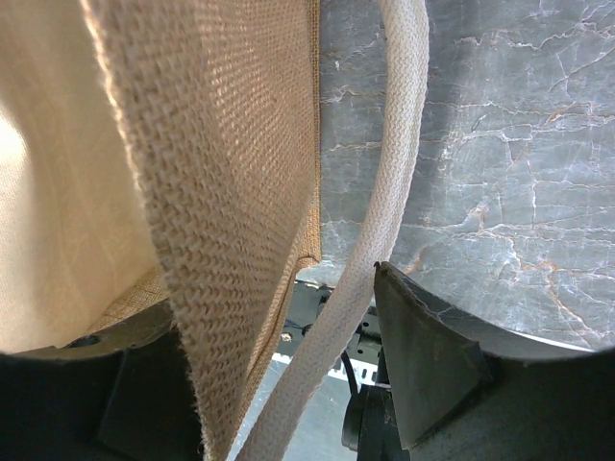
The z-distance from the camera to pixel (x=153, y=140) is 6.5 cm.
From where the picture was taken, pixel (x=314, y=228) is about 32.2 cm away.
Pixel (x=159, y=345) lies at roughly 7.5 cm from the camera.
